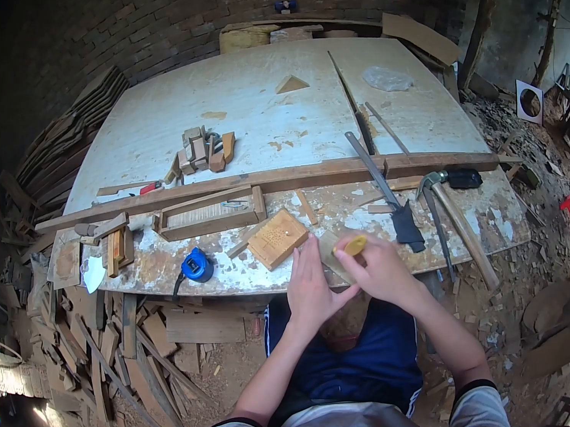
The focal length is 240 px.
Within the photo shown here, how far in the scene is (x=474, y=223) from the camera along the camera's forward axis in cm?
42.8

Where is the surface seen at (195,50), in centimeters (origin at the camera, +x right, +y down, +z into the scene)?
(-80.8, -141.8, 158.4)

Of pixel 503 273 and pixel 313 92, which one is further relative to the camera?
pixel 503 273

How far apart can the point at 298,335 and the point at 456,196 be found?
491mm

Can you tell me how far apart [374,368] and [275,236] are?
43.4cm

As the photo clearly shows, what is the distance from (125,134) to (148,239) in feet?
2.037

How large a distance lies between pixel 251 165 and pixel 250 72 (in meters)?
0.572

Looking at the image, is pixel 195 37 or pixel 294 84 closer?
pixel 294 84

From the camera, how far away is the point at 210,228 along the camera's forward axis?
49.7 cm

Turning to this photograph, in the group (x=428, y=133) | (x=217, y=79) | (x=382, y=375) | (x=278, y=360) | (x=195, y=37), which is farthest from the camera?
(x=195, y=37)

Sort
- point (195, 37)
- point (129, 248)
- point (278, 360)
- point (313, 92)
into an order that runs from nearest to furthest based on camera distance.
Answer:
point (278, 360), point (129, 248), point (313, 92), point (195, 37)

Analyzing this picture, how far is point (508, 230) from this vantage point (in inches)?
15.63

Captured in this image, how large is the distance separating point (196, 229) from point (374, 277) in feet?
1.237

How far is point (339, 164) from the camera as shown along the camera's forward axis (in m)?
0.499

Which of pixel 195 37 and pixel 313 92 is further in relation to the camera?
pixel 195 37

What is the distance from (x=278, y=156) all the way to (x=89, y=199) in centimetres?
74.3

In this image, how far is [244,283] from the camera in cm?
45.8

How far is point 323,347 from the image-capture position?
0.588 m

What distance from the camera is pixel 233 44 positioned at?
51.11 inches

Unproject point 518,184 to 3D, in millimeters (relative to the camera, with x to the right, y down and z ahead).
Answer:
(1944, -258, 1226)

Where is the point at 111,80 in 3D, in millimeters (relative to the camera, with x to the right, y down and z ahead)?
(-1549, -1154, 1387)

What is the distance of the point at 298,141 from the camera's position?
62.3 centimetres

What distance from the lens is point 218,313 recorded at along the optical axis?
1087 mm
